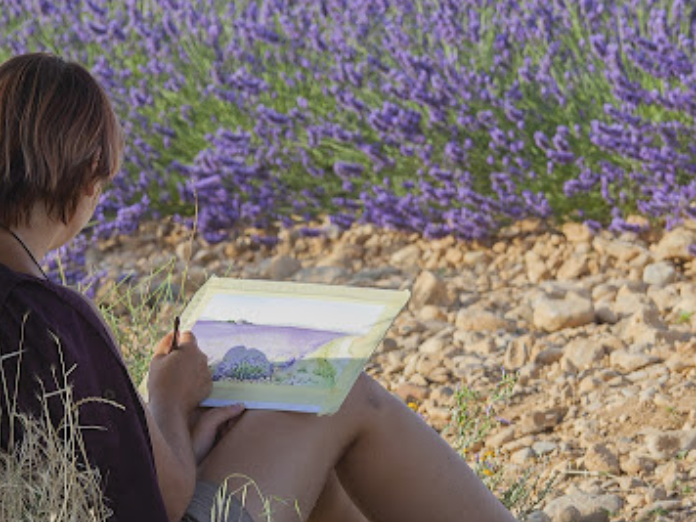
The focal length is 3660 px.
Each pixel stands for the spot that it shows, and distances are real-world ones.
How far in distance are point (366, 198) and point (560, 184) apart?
52 centimetres

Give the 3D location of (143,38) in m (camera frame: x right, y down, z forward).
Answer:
(-0.60, -0.65, 10.74)

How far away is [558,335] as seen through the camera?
8.26 meters

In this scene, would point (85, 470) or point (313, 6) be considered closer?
point (85, 470)

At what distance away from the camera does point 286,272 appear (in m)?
9.38

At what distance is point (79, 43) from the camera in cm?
1117

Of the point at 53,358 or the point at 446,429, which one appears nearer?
the point at 53,358

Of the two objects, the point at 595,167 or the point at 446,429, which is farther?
the point at 595,167

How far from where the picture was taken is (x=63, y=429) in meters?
4.48

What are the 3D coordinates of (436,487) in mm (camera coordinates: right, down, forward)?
(132, 336, 5419)

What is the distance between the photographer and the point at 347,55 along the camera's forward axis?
396 inches

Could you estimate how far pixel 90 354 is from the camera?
4.61 m

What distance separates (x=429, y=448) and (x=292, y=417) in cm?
31

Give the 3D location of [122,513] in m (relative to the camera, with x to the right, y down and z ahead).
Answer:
(-0.29, 0.32, 4.62)

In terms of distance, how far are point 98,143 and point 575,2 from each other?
5.01m

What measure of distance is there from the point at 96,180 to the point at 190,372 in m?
0.29

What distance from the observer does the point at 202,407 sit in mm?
5222

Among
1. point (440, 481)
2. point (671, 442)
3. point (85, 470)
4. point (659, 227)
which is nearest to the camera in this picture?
point (85, 470)

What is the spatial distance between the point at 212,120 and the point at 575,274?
5.77ft

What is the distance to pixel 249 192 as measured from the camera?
387 inches

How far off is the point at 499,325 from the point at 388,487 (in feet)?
10.0

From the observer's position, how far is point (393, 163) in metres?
9.80

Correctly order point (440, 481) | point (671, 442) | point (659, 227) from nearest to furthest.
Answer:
point (440, 481) < point (671, 442) < point (659, 227)
